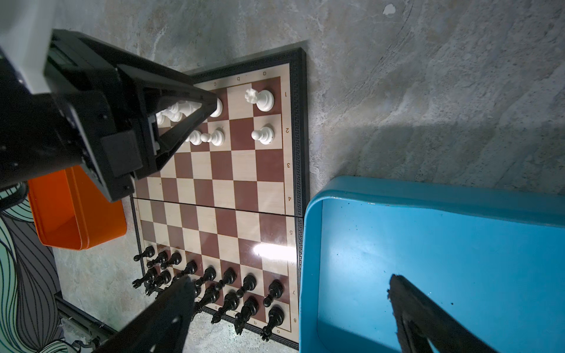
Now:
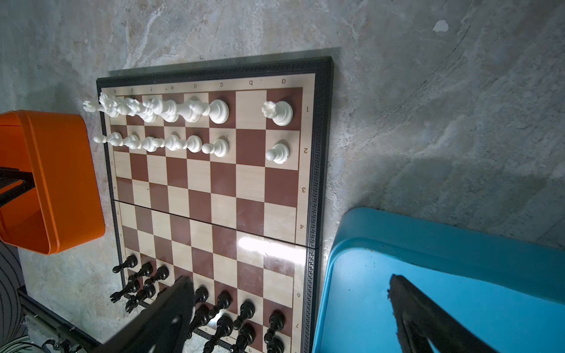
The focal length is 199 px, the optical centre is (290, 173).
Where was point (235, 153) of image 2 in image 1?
[230, 141]
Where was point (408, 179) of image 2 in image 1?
[378, 145]
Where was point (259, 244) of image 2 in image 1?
[255, 220]
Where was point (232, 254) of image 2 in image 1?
[233, 233]
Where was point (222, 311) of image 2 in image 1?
[227, 287]
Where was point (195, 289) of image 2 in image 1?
[204, 270]
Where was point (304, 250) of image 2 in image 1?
[293, 219]
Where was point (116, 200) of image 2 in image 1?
[135, 198]
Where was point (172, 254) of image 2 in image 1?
[183, 240]
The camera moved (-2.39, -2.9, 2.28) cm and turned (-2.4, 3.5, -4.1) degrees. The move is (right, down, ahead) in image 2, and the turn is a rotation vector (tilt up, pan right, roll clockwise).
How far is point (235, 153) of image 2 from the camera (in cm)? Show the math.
Same point in image 1: (230, 141)
Lens distortion: small
With the camera's turn undone = (230, 141) rotated by (2.4, -3.5, 4.1) degrees = (219, 127)
Shift in y = 127 − 153 = -26 px
Pixels from centre = 127 − 173 = -46 px
Depth = (focal length × move down − pixels from centre × move ahead) ÷ shift = (199 × (-2.9) − (-46) × 2.28) ÷ (-26) = (-577.1 − (-104.88)) ÷ (-26) = -472.22 ÷ (-26) = 18.2 cm
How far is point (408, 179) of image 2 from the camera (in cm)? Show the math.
Same point in image 1: (378, 145)
Lens distortion: small
With the camera's turn undone = (378, 145) rotated by (2.4, -3.5, 4.1) degrees = (366, 143)
Shift in x = 366 − 408 = -42 px
Pixels from centre = 366 − 290 = 76 px
Depth = (focal length × move right − pixels from centre × move ahead) ÷ shift = (199 × (-2.39) − 76 × 2.28) ÷ (-42) = (-475.61 − 173.28) ÷ (-42) = -648.89 ÷ (-42) = 15.4 cm
